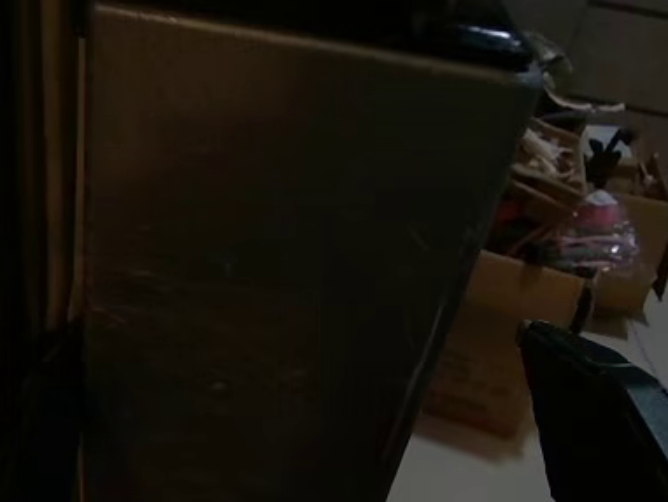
Q1. From the camera's viewpoint, is the point at [367, 485] closer in than the point at [167, 183]? (yes/no)
A1. No

Q2. Checking: how far is the point at [316, 178] from my camera right now?
A2. Its depth is about 8.0 centimeters.

Q3. The point at [281, 199] closer than 3 centimeters to the lens? (yes/no)
A3. No

Q4. If I'm looking through this camera, how far away is the point at [407, 302]?
A4. The camera is 9.0 centimeters from the point at [407, 302].

Q5. Less than 20 centimeters between the lens and the point at [286, 306]? (yes/no)
A5. Yes

Q6. Estimate depth: the point at [270, 276].
A6. Its depth is about 8.7 centimeters.

Q7. What's the distance between the point at [167, 183] and the point at [270, 276]?
A7. About 1.7 centimeters apart.

Q8. In three-dimensional space, how far apart are the point at [367, 485] and the point at [407, 302]?
A8. 3.3 centimeters

